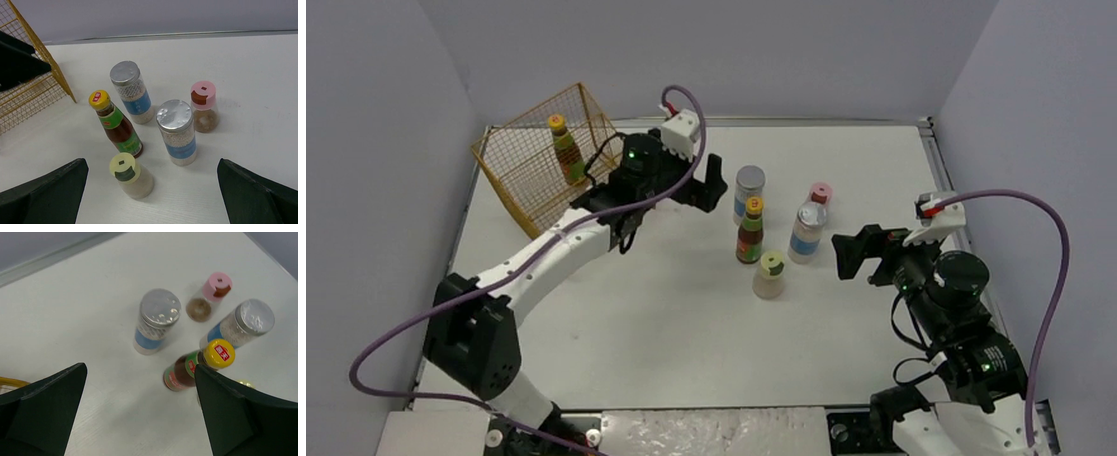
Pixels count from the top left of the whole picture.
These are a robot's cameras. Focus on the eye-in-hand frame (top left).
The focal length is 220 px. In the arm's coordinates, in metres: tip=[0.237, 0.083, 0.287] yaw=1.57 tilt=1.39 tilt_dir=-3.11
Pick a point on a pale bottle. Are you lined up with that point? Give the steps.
Pale bottle: pixel (129, 175)
Going straight down, the gripper lands at: (188, 223)
Gap right in the picture ≈ -0.082 m
Gap up in the picture ≈ 0.064 m
Picture right, in the arm's axes = (cos(yaw), sin(yaw)) = (cos(1.57), sin(1.57)) = (0.001, 1.000)
Picture up, in the arm's axes = (-sin(yaw), cos(yaw)) = (-1.000, 0.001)
Move = gap right × picture right + gap up × picture up = -0.082 × (0.001, 1.000) + 0.064 × (-1.000, 0.001) = (-0.064, -0.082) m
Target = tip + move = (0.237, 0.083) + (-0.064, -0.082) = (0.173, 0.001) m
Distance to move = √((-0.064)² + (-0.082)²) = 0.104 m
Lined up (within 0.02 m)? 0.104 ≥ 0.02, so no
